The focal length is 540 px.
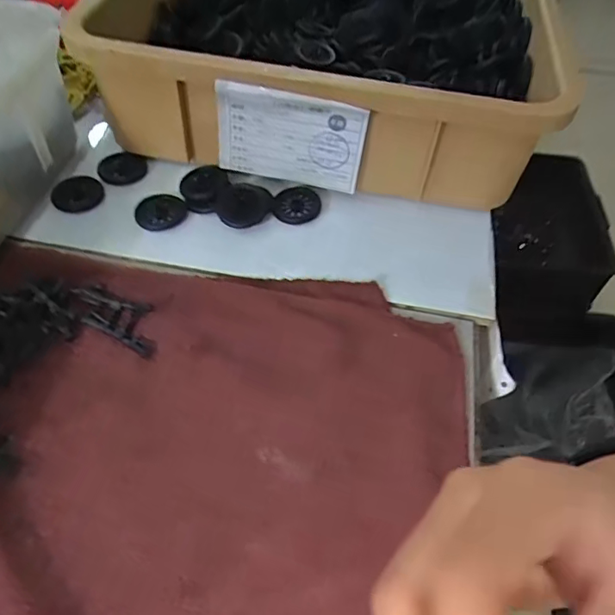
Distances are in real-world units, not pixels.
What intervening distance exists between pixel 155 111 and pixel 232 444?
255mm

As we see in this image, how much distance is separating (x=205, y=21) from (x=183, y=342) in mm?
336

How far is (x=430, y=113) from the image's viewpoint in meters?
0.352

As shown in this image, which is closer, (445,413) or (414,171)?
(445,413)

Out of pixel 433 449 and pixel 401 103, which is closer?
pixel 433 449

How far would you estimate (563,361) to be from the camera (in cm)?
104.1

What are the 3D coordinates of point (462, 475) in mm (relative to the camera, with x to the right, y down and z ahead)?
(50, 55, 175)

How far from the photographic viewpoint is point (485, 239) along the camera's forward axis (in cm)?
42.1

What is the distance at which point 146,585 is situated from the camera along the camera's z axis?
0.255 m

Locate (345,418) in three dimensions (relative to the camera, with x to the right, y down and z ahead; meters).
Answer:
(0.022, 0.064, 0.312)

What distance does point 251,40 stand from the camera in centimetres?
52.5

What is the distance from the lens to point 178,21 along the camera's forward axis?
499 mm

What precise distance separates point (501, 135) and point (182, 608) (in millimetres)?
333

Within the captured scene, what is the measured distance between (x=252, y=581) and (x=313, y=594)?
0.099ft

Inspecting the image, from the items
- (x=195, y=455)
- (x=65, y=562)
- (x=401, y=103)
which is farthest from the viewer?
(x=401, y=103)

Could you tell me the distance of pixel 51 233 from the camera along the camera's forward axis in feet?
1.327

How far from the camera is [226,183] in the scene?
418mm

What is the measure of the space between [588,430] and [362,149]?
0.810m

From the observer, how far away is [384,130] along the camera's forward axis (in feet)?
1.267

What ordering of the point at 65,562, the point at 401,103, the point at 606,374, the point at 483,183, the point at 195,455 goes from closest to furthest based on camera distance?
the point at 65,562 < the point at 195,455 < the point at 401,103 < the point at 483,183 < the point at 606,374

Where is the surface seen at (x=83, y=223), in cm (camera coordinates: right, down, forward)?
(-17.4, -6.5, 41.5)

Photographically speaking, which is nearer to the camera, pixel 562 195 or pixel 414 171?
pixel 414 171

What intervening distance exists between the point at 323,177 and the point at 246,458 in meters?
0.224
